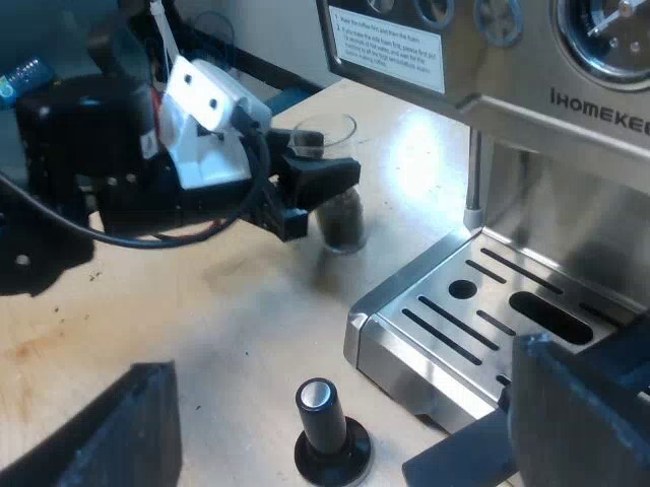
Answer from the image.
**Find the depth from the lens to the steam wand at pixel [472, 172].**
16.0 inches.

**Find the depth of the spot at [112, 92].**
13.6 inches.

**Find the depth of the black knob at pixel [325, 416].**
14.1 inches.

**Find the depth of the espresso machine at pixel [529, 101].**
8.7 inches.

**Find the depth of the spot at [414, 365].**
15.2 inches.

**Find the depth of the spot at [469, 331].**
15.5 inches.

